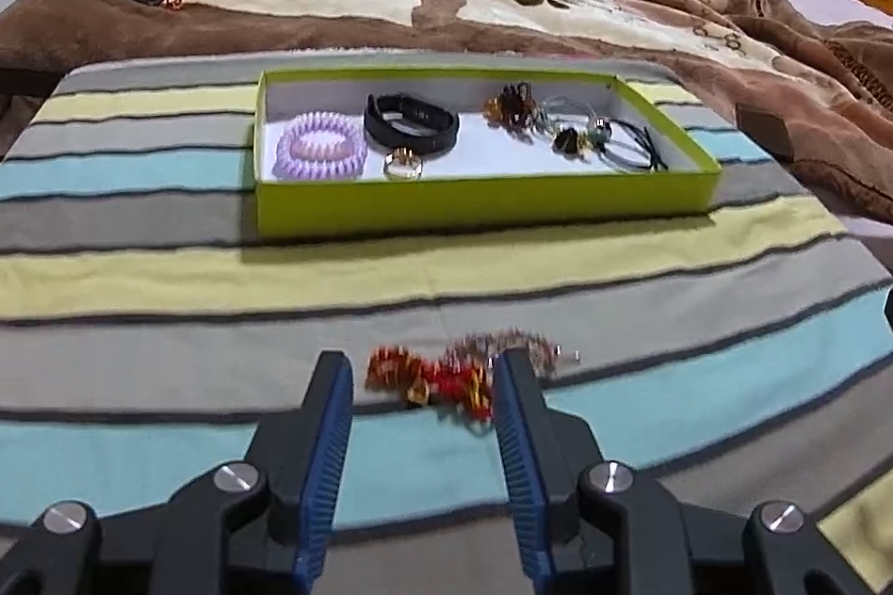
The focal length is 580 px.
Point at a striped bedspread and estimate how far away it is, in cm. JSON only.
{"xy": [105, 329], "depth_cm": 22.5}
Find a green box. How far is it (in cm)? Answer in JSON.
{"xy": [571, 193], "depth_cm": 31.0}
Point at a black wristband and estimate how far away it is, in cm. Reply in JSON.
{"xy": [425, 129], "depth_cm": 39.5}
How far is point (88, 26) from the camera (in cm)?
68.2
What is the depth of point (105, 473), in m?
0.17
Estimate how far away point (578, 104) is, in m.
0.45
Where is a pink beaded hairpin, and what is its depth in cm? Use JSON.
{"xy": [320, 146], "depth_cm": 35.0}
